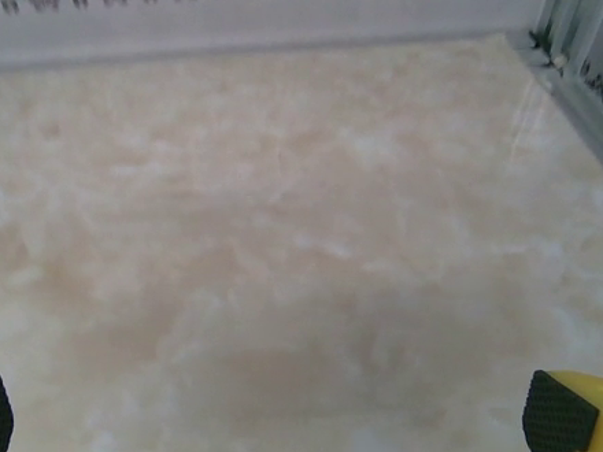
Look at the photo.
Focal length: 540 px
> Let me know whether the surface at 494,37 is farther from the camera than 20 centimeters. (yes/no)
yes
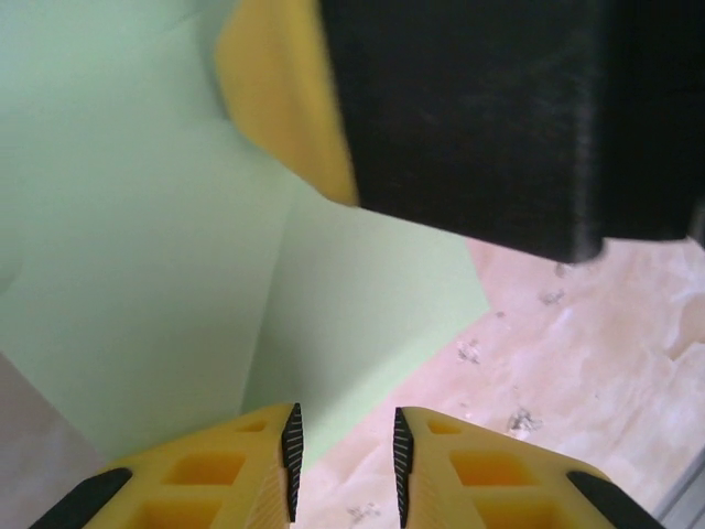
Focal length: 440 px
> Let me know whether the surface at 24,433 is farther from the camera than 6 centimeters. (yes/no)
yes
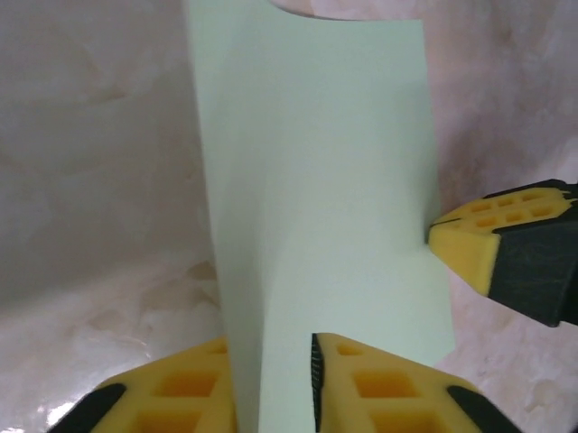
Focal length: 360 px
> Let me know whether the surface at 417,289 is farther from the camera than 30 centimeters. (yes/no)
no
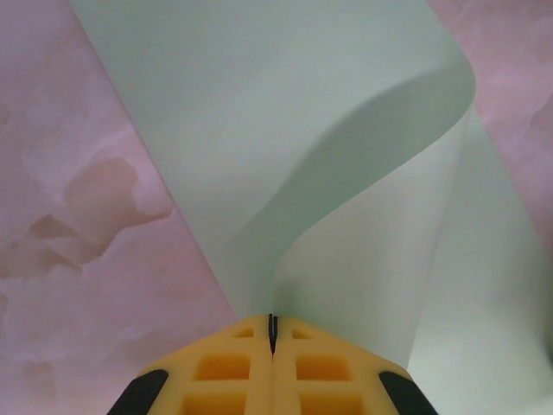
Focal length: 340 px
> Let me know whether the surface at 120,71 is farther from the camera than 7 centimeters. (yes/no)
yes
